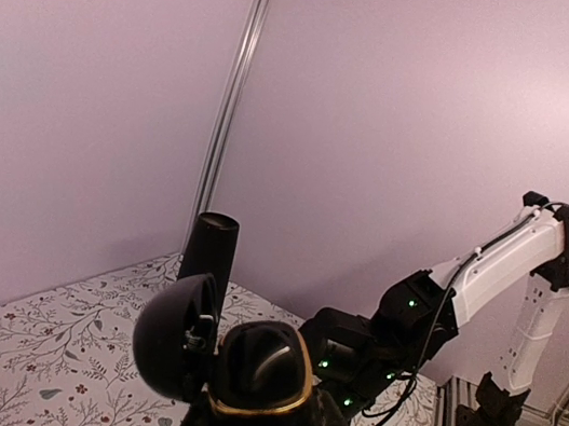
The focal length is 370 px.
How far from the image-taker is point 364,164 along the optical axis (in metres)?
0.766

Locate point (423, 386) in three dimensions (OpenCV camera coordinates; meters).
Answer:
(0.292, 0.355, 0.667)

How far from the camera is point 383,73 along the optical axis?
2.380 ft

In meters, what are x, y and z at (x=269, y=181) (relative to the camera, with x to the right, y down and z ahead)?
(-0.035, -0.073, 0.862)

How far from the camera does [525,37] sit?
1.934 ft

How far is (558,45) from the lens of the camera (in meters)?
0.561

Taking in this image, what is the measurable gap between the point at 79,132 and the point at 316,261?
0.565 m

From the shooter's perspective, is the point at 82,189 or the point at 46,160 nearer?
the point at 46,160

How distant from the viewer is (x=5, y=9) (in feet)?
1.096

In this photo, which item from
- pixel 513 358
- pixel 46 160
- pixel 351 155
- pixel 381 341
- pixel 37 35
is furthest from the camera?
pixel 351 155

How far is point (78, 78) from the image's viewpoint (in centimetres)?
49.2

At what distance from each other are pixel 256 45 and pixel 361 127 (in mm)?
333

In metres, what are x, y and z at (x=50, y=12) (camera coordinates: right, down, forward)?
(-0.328, -0.290, 0.396)

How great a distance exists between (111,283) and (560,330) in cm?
96.1

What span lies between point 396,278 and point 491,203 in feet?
0.845

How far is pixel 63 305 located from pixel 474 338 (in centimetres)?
83.0

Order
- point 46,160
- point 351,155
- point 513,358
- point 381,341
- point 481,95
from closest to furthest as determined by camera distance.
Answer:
point 381,341
point 513,358
point 46,160
point 481,95
point 351,155

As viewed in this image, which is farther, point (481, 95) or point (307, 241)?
point (307, 241)

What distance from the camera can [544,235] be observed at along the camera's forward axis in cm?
35.4

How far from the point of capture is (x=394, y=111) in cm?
72.6

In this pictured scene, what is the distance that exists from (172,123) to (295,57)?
32.0 cm

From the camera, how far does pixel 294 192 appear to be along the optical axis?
2.754 feet

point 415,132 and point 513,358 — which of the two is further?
point 415,132
